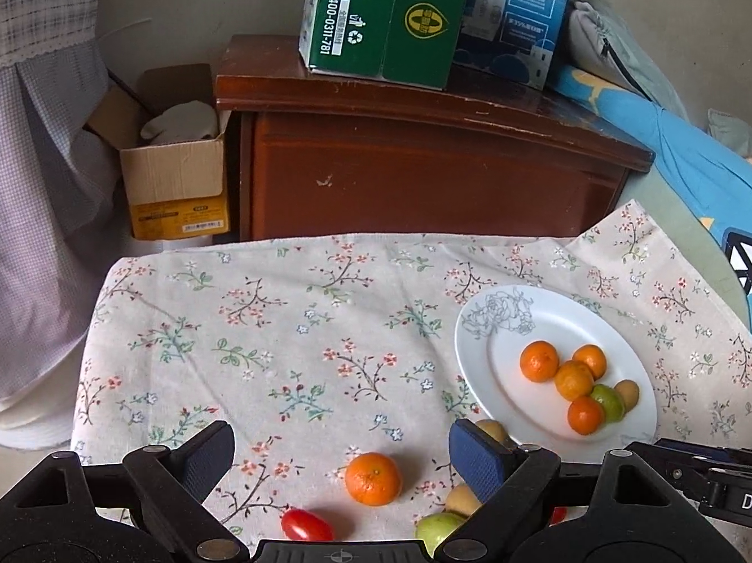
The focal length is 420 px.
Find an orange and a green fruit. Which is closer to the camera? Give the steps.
Orange: at (371, 477), depth ≈ 22.4 cm
Green fruit: at (610, 400), depth ≈ 28.1 cm
Comparison: 22.4 < 28.1
Closer to the camera: orange
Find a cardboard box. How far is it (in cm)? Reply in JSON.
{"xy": [384, 6], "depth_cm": 25.0}
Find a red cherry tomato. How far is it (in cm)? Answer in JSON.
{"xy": [302, 524], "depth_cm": 20.6}
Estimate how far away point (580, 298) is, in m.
0.401
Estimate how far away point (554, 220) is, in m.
0.455
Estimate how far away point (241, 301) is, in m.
0.344
